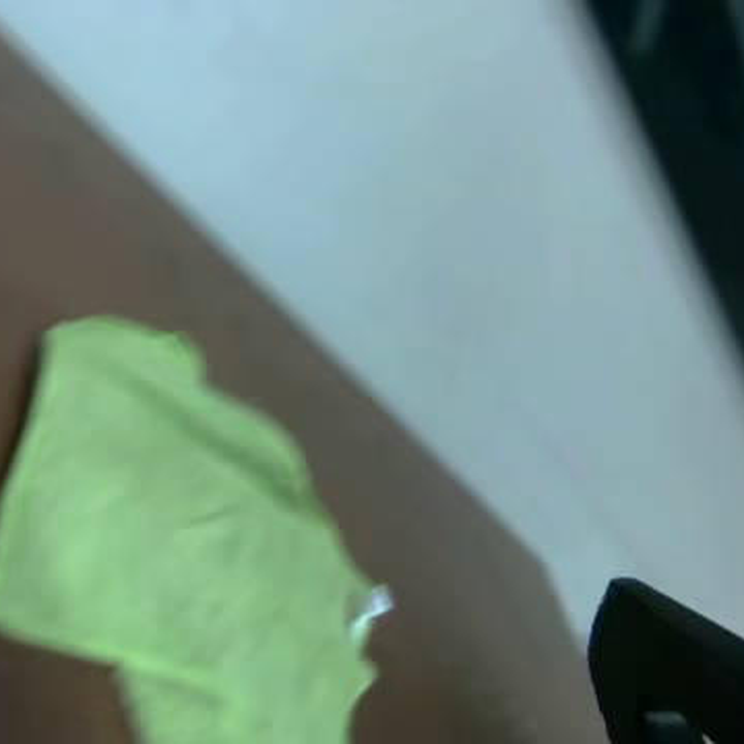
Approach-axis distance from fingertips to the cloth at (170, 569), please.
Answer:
8.0 in
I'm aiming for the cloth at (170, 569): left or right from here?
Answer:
left
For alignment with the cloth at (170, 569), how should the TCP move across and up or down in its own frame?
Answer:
left: 2.2 in / down: 7.0 in
